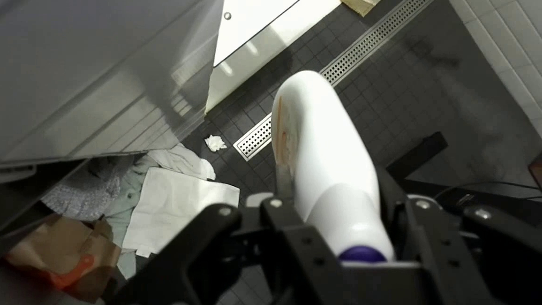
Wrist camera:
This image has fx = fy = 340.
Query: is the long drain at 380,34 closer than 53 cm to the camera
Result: Nope
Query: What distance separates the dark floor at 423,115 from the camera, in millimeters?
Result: Along the camera's viewing axis, the dark floor at 423,115 is 1273 mm out.
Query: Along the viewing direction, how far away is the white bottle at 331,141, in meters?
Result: The white bottle at 331,141 lies at roughly 0.158 m from the camera.
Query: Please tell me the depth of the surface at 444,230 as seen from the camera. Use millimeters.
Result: The camera sees the surface at 444,230 at a depth of 103 mm.
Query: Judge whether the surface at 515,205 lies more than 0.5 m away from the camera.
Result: Yep
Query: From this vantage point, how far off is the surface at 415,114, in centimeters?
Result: The depth of the surface at 415,114 is 126.7 cm.
